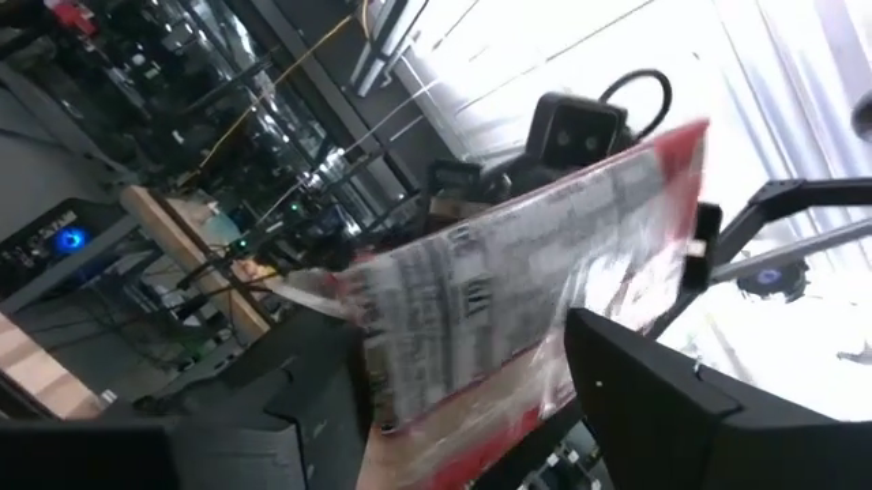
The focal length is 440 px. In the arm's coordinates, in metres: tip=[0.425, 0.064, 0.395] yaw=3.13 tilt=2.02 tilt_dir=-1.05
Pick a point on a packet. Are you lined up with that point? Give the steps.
Packet: at (530, 294)
Where the gripper would land, going straight down: (479, 326)
Gap right in the image ≈ 0.003 m
Gap up in the image ≈ 0.000 m
Image right, in the arm's axes = (cos(yaw), sin(yaw)) = (cos(3.13), sin(3.13)) = (-1.000, 0.012)
Image up, in the arm's axes = (-sin(yaw), cos(yaw)) = (-0.012, -1.000)
Move = gap right × image right + gap up × image up = 0.003 × (-1.000, 0.012) + 0.000 × (-0.012, -1.000) = (-0.003, 0.000) m
New position = tip + move = (0.425, 0.064) + (-0.003, 0.000) = (0.422, 0.064) m
Length of the move = √((-0.003)² + 0.000²) = 0.003 m
Lined up (within 0.02 m)? 0.003 < 0.02, so yes
